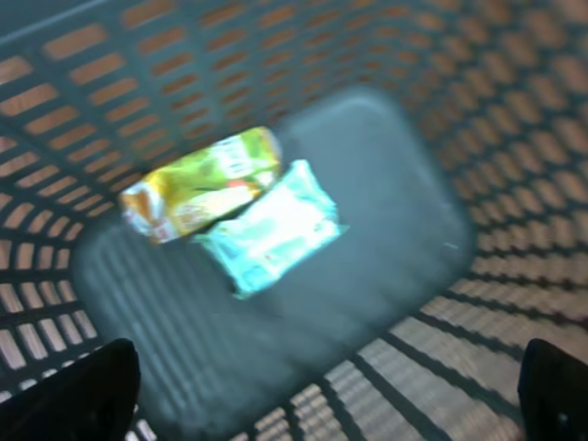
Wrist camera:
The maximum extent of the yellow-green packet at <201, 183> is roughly 137mm.
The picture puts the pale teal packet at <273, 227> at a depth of 360mm.
